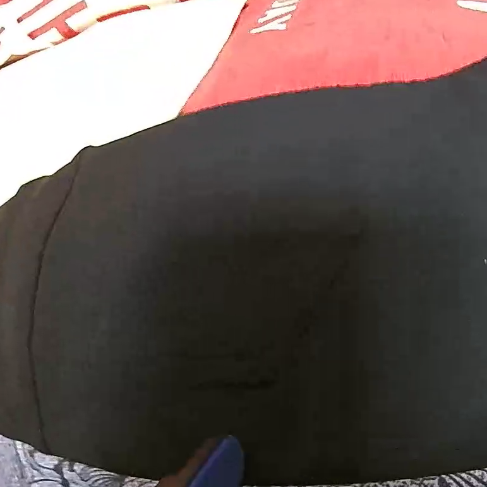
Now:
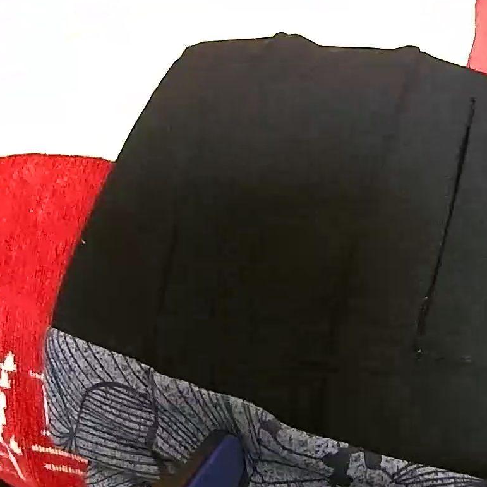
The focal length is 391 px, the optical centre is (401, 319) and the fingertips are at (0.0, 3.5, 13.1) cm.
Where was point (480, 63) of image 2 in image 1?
[194, 101]
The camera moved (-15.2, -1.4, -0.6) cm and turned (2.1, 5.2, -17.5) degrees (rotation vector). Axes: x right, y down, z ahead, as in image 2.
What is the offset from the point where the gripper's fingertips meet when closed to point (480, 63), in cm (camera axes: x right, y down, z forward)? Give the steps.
Same point in image 1: (194, 101)
Lens distortion: too large to triangulate
Estimated depth: about 19.7 cm
Right of the camera: about 4.8 cm
Down from the camera: about -15.5 cm
From the fingertips = (right, down, depth) - fingertips = (4.8, -15.5, 19.7) - (0.0, 3.5, 13.1) = (4.8, -19.0, 6.6) cm
Would the fingertips close on that exact spot? no
